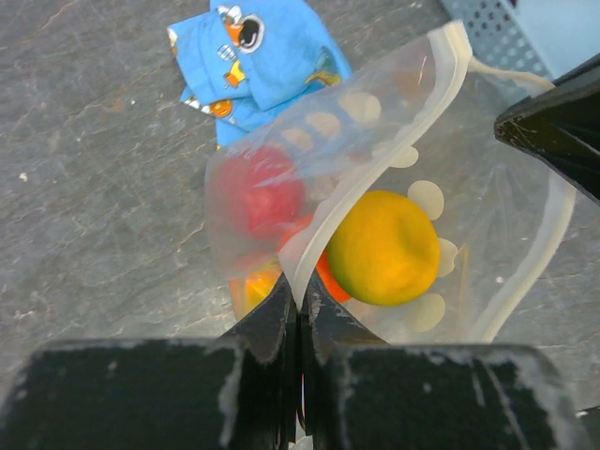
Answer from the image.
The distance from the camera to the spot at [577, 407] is 38 cm.
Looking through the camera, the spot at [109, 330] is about 38 cm away.
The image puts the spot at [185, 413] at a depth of 3 cm.
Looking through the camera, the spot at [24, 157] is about 40 cm away.
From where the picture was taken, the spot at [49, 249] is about 39 cm away.
